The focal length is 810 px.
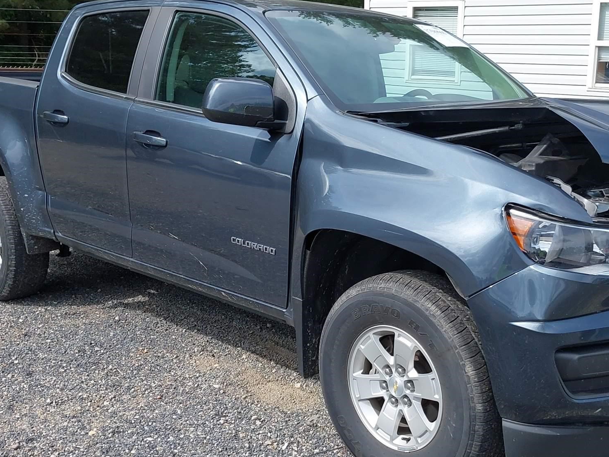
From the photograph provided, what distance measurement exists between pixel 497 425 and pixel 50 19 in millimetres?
15938

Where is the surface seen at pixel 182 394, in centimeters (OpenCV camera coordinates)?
(-59, 81, 401)

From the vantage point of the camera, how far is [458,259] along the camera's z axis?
2761 millimetres

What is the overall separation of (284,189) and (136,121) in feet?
3.74

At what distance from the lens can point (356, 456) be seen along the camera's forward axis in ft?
10.6

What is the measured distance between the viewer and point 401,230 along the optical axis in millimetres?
2931

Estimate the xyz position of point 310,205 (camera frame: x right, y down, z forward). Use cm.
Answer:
(3, -9, 331)

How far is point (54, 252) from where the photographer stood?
6661 mm

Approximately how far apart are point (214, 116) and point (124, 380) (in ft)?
5.08

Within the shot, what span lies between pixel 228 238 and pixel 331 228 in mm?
696

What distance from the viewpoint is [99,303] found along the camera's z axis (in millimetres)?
5417

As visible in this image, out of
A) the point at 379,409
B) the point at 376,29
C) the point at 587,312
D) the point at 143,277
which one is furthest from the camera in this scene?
the point at 143,277

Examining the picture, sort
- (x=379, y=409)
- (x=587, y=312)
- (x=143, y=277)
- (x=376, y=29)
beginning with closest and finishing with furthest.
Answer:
(x=587, y=312), (x=379, y=409), (x=376, y=29), (x=143, y=277)

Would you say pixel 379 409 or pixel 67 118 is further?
pixel 67 118

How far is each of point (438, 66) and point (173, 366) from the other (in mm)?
2135

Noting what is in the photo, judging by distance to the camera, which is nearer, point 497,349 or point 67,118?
point 497,349

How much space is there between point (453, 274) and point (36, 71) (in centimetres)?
451

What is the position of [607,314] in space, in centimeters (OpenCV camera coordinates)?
(100, 28, 261)

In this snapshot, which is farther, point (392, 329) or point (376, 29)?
point (376, 29)

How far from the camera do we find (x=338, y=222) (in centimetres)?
316

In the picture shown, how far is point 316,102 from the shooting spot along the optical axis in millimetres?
3442

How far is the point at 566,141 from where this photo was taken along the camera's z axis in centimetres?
353

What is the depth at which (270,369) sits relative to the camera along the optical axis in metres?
4.34
